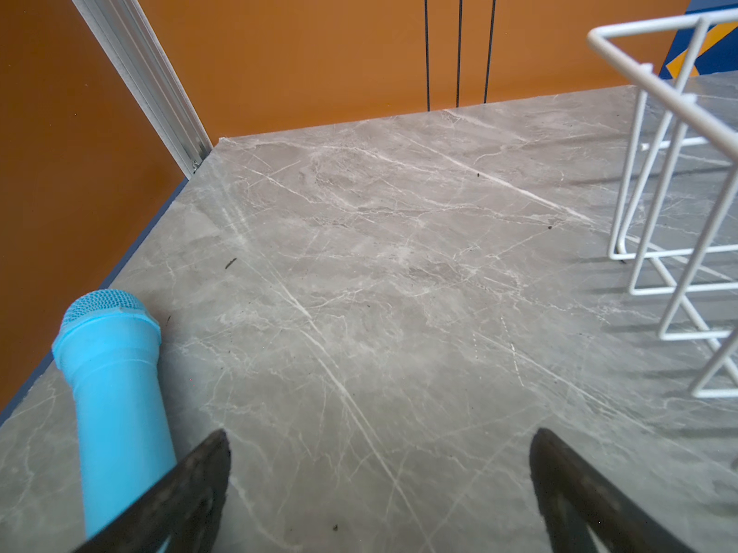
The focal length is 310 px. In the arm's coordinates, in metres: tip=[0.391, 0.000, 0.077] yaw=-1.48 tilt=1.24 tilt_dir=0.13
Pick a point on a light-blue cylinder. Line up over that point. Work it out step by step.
Light-blue cylinder: at (107, 342)
Where the gripper would land: (396, 498)
Error right in the picture ≈ -0.151 m
Error up in the picture ≈ 0.065 m
Picture right, in the arm's axes = (cos(yaw), sin(yaw)) = (cos(-1.48), sin(-1.48)) = (0.091, -0.996)
Picture up, in the arm's axes = (-sin(yaw), cos(yaw)) = (0.996, 0.091)
Move = error right × picture right + error up × picture up = -0.151 × (0.091, -0.996) + 0.065 × (0.996, 0.091) = (0.051, 0.156) m
Target = tip + move = (0.391, 0.000) + (0.051, 0.156) = (0.442, 0.156) m
Distance to move = √(0.051² + 0.156²) = 0.164 m
Lined up before moving (within 0.02 m)? 0.164 ≥ 0.02, so no
